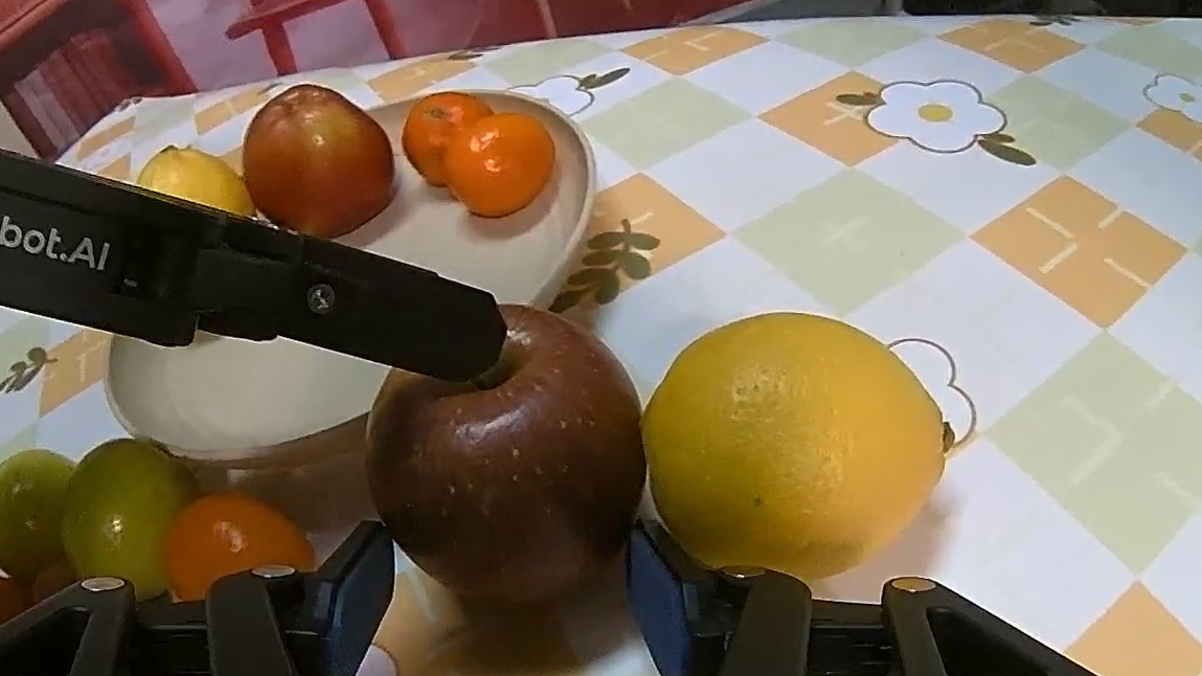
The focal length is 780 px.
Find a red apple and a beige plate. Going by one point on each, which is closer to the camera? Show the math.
Red apple: at (506, 481), depth ≈ 12.9 cm
Beige plate: at (222, 402), depth ≈ 27.1 cm
Compare the depths: 12.9 < 27.1
Closer to the camera: red apple
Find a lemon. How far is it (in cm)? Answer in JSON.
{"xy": [187, 175], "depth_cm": 28.3}
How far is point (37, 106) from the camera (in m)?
0.762
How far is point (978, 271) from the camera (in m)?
0.206
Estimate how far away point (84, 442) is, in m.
0.292
